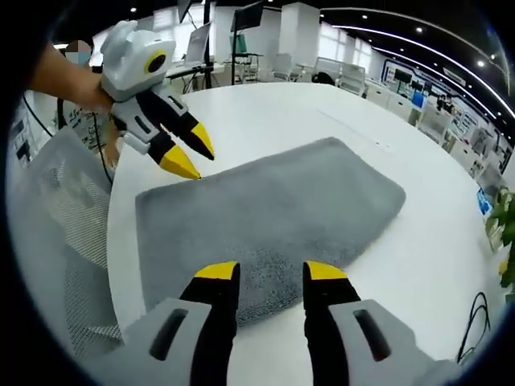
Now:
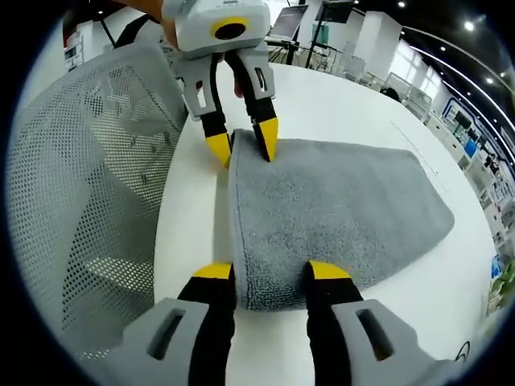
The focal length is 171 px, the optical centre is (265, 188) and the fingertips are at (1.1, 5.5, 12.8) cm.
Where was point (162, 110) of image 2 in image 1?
[91, 187]
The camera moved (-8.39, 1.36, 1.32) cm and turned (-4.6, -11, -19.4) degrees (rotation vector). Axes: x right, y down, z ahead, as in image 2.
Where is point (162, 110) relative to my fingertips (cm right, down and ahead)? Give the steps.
Same point in image 1: (91, 187)
Lens distortion: too large to triangulate
Depth by eye: about 21.6 cm
Right of the camera: about -16.6 cm
Down from the camera: about -12.6 cm
Offset = (right, down, depth) - fingertips = (-16.6, -12.6, 21.6) - (1.1, 5.5, 12.8) = (-17.7, -18.1, 8.8) cm
Between the fingers? no
